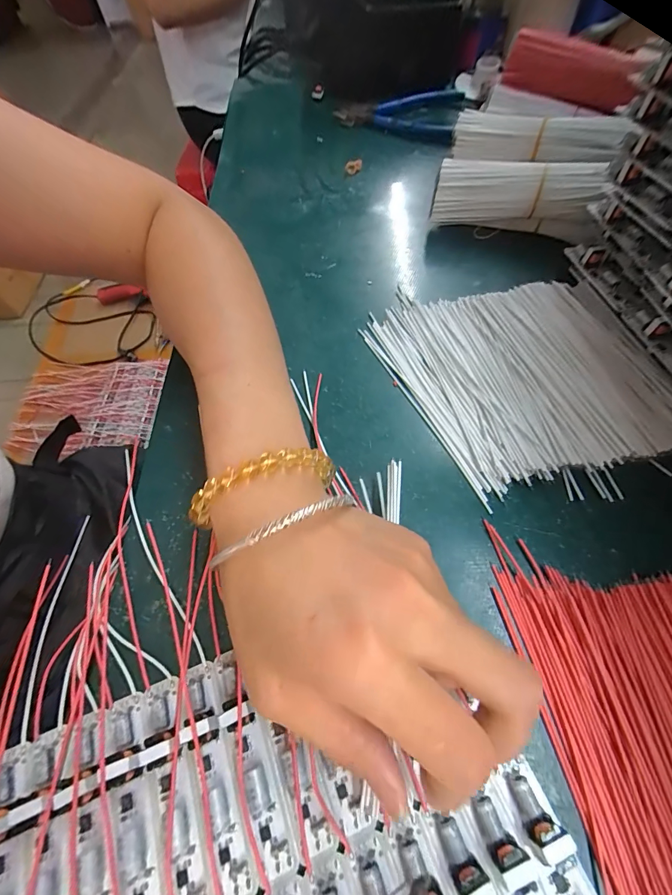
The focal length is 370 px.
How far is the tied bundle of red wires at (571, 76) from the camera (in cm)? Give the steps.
Edge pixels: (507, 55), (635, 91)
Actual size ≈ 9.4 cm
Apparent size = √((635 − 507)² + (91 − 55)²) = 133 px
Distance = focal length × actual size ÷ apparent size = 370 × 9.4 ÷ 133 = 26.2 cm
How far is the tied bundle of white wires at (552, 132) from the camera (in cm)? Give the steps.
Edge pixels: (453, 134), (624, 140)
Actual size ≈ 12.0 cm
Apparent size = √((624 − 453)² + (140 − 134)²) = 171 px
Distance = focal length × actual size ÷ apparent size = 370 × 12.0 ÷ 171 = 26.0 cm
